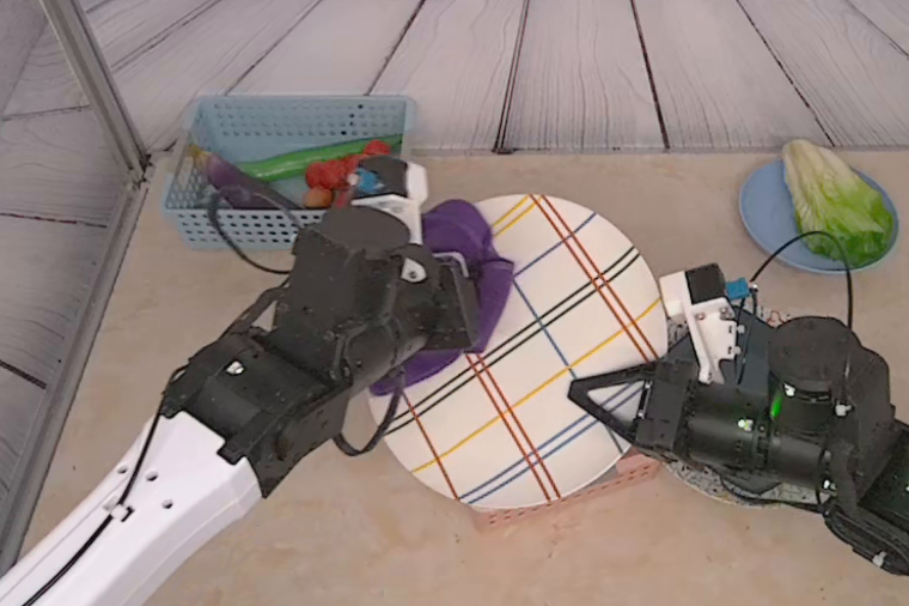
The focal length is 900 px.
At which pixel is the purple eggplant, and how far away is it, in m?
(236, 187), 1.173 m
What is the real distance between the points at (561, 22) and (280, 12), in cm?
34.5
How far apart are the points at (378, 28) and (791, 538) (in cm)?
74.7
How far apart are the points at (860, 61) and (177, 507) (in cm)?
100.1
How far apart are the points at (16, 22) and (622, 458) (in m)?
0.828
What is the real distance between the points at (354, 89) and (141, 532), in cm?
81.2
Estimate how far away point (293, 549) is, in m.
0.889
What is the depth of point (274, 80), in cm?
118.0
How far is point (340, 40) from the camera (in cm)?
113.4
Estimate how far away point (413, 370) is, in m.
0.622
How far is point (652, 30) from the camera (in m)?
1.130
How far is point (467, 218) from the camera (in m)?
0.741
